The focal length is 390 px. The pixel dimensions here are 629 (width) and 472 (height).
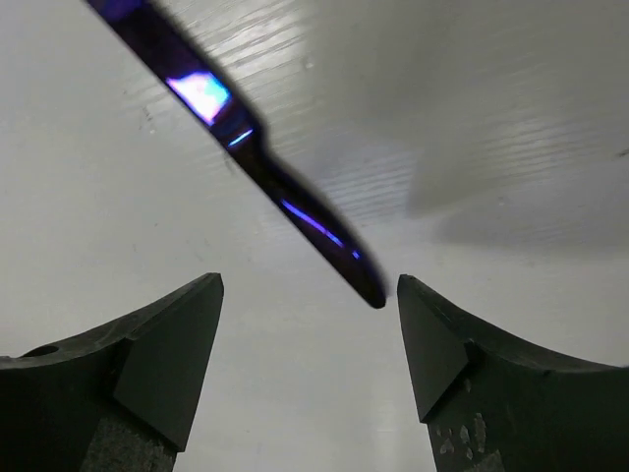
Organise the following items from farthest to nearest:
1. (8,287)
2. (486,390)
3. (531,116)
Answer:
(8,287) > (531,116) > (486,390)

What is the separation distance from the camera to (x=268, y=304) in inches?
8.49

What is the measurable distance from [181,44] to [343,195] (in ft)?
0.266

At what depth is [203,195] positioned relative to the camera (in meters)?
0.176

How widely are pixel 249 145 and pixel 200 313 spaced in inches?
2.70

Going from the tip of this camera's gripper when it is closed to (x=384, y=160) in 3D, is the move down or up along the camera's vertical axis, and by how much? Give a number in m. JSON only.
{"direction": "up", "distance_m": 0.047}

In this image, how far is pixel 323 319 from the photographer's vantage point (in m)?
0.214

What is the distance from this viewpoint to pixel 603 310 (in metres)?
0.169

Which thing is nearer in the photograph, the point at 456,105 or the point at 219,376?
the point at 456,105

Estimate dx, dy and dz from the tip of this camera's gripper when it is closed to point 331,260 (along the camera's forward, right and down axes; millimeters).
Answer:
(35, 10, -6)

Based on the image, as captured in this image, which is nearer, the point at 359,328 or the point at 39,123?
the point at 39,123

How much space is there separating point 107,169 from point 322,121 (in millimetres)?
107

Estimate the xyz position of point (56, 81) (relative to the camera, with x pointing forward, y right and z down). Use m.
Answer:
(0.154, -0.108, -0.061)

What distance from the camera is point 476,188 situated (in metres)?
0.146

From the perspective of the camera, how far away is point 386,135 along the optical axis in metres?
0.140

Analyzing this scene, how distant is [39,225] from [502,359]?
242mm

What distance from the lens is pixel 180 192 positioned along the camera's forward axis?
0.177 m

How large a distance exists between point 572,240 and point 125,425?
161 millimetres

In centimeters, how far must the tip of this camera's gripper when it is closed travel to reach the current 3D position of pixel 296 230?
3.6

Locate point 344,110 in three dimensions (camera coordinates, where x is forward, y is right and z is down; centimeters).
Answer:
(13.7, 0.8, -4.4)

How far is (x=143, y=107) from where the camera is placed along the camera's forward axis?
0.503 ft

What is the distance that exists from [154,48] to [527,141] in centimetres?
13.5

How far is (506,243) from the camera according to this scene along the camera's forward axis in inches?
6.23

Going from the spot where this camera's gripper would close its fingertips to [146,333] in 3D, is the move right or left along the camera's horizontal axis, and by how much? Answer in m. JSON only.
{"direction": "left", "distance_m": 0.034}

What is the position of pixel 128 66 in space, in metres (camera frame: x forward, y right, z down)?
(0.144, -0.073, -0.063)

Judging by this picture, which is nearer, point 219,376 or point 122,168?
point 122,168

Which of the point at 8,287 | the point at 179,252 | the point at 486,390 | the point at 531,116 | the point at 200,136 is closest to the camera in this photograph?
the point at 486,390
